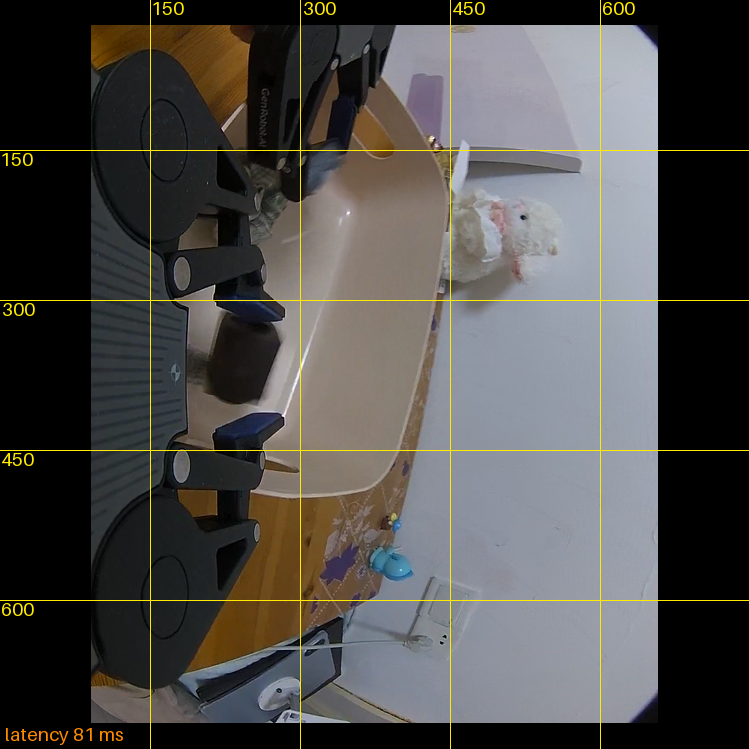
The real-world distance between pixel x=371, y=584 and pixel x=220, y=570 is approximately 49.8 centimeters.
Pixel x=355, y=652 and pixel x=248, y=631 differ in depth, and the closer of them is pixel x=248, y=631.
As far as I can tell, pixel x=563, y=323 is 42.4 centimeters from the camera.
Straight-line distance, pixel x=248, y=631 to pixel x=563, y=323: 59.4 centimeters.
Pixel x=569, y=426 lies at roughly 39.2 centimeters from the camera.
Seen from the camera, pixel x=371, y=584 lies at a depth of 46.3 centimeters.
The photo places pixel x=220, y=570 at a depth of 7.1 centimeters.
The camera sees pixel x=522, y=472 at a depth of 42.0 centimeters.
